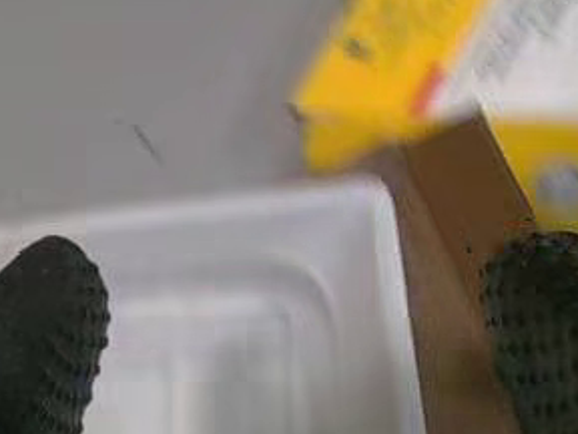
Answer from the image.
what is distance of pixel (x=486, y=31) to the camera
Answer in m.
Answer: 0.219 m
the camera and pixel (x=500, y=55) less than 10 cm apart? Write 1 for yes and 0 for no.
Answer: 0
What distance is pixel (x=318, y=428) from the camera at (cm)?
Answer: 16.2 cm
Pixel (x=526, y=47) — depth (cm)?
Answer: 21.3 cm
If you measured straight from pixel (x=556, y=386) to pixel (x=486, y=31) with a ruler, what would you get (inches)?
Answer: 6.0 in
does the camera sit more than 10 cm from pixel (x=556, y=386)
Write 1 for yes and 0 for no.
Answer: 0
